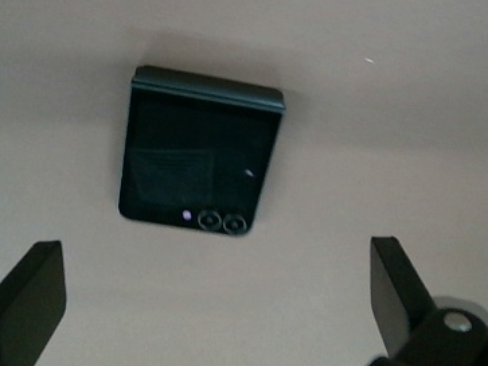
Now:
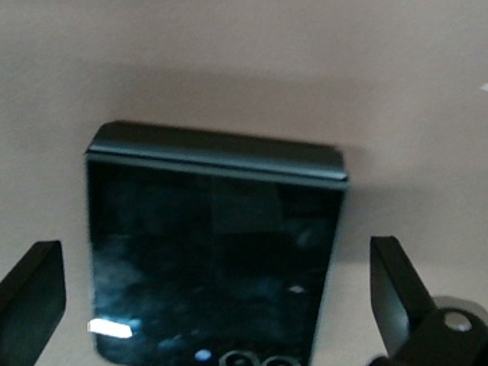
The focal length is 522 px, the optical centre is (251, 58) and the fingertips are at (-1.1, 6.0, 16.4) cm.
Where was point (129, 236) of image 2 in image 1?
[151, 135]
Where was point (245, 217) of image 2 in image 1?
[222, 127]
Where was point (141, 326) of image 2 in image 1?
[150, 195]
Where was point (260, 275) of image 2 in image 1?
[227, 164]
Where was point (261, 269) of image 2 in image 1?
[228, 161]
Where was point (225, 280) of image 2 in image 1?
[205, 167]
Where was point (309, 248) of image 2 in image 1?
[259, 148]
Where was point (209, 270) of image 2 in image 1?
[196, 160]
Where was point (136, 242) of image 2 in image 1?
[154, 140]
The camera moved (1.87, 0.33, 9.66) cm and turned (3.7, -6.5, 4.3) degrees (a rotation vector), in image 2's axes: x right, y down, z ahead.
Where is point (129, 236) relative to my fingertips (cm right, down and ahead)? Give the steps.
Match in image 1: (151, 135)
Lens distortion: small
With the camera's turn undone = (151, 135) rotated by (-3.7, 6.5, -4.3) degrees = (218, 174)
Shift in x = 218 − 129 = 89 px
Pixels from centre = 218 − 251 = -33 px
Depth = (focal length × move right − pixels from centre × move ahead) ÷ shift = (522 × 1.87 − (-33) × 9.66) ÷ 89 = (976.14 − (-318.78)) ÷ 89 = 1294.92 ÷ 89 = 14.5 cm
Right of the camera = (x − centre x) × depth ÷ focal length = (129 − 251) × 14.5 ÷ 522 = -3.4 cm
Down from the camera = (y − centre y) × depth ÷ focal length = (236 − 58) × 14.5 ÷ 522 = 4.9 cm
From the fingertips = (right, down, depth) − fingertips = (-3.4, 4.9, 14.5) − (-1.1, 6.0, 16.4) = (-2.3, -1.1, -1.9) cm
Between the fingers? maybe
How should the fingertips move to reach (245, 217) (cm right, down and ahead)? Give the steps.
Match in image 1: (222, 127)
Lens distortion: small
With the camera's turn undone = (222, 127) rotated by (-3.7, 6.5, -4.3) degrees = (288, 161)
Shift in y = 161 − 217 = -56 px
Pixels from centre = 161 − 58 = 103 px
Depth = (focal length × move down − pixels from centre × move ahead) ÷ shift = (522 × 0.33 − 103 × 9.66) ÷ (-56) = (172.26 − 994.98) ÷ (-56) = -822.72 ÷ (-56) = 14.7 cm
Right of the camera = (x − centre x) × depth ÷ focal length = (245 − 251) × 14.7 ÷ 522 = -0.2 cm
Down from the camera = (y − centre y) × depth ÷ focal length = (217 − 58) × 14.7 ÷ 522 = 4.5 cm
From the fingertips = (right, down, depth) − fingertips = (-0.2, 4.5, 14.7) − (-1.1, 6.0, 16.4) = (0.9, -1.5, -1.7) cm
Between the fingers? maybe
